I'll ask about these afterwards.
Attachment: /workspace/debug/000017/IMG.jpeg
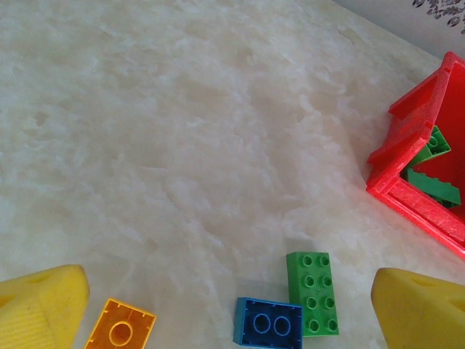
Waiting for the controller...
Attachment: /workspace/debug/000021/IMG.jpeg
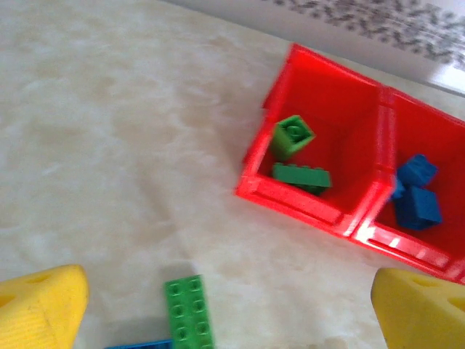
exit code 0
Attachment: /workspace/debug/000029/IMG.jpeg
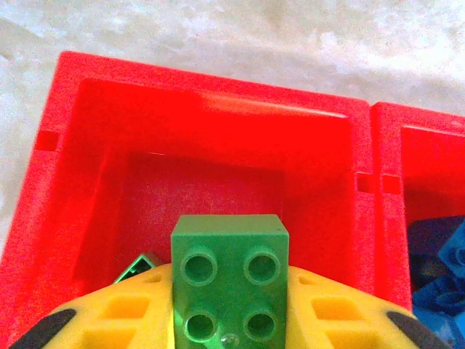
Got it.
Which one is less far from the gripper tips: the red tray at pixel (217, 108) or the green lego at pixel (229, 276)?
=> The green lego
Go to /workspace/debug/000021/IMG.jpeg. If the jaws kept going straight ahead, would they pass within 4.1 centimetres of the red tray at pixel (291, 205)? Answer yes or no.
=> No
